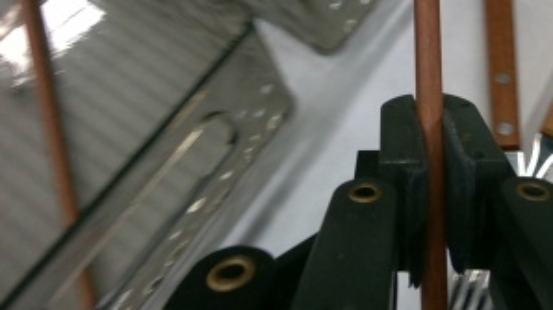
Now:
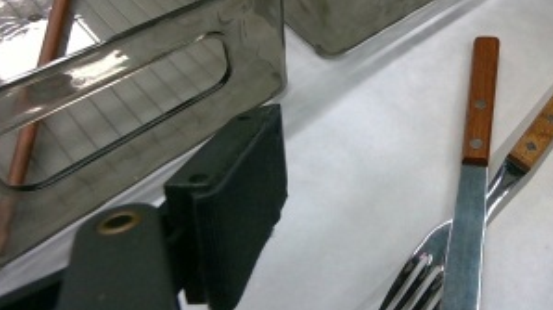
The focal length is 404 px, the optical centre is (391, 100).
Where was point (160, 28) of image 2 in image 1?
[153, 150]
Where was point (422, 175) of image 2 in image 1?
hidden
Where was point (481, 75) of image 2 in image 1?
[498, 38]
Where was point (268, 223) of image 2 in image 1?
on the gripper
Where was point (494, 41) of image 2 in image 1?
out of view
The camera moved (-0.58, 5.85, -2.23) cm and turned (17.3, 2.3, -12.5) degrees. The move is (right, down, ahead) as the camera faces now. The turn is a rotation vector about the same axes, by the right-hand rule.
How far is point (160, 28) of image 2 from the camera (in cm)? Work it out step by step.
Match in image 1: (153, 150)
Lens distortion: small
With the camera's turn undone = (153, 150) rotated by (-17.3, -2.3, 12.5) degrees = (94, 222)
Shift in y = 222 − 28 = 194 px
Pixels from centre = 222 − 100 = 122 px
Depth = (focal length × move down − pixels from centre × move ahead) ÷ shift = (404 × 5.85 − 122 × (-2.23)) ÷ 194 = (2363.4 − (-272.06)) ÷ 194 = 2635.46 ÷ 194 = 13.6 cm
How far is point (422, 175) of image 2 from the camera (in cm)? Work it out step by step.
Match in image 1: hidden, so can't triangulate
Estimated depth ≈ 19.9 cm
